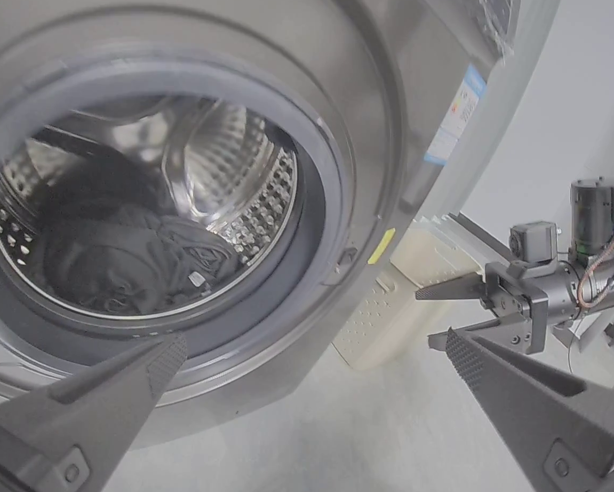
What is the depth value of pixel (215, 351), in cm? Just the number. 32.0
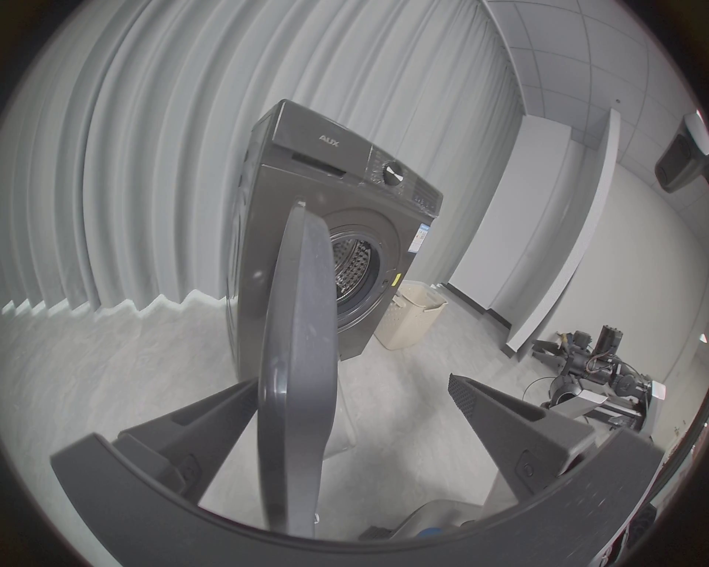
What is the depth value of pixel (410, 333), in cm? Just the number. 107.7
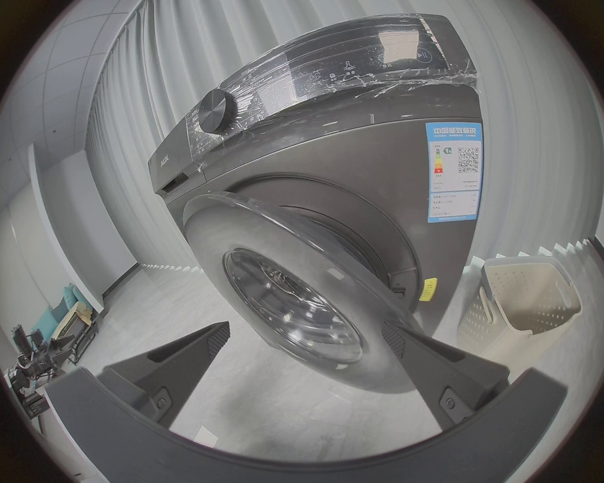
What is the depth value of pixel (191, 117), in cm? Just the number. 18.8
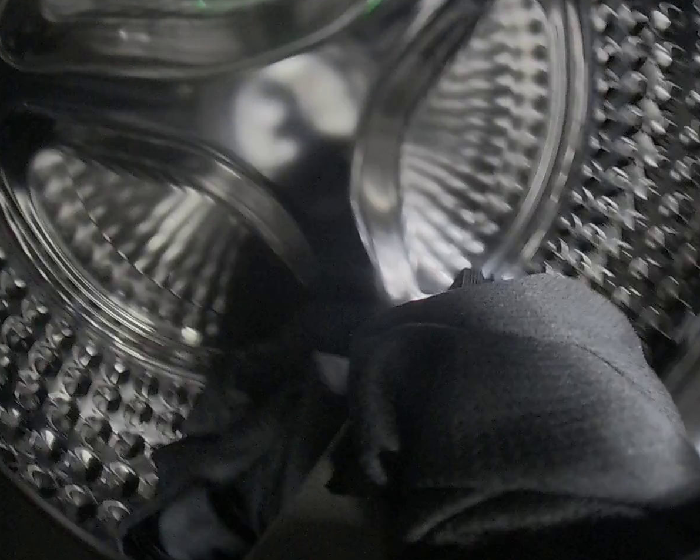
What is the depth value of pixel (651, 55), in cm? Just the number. 9.8
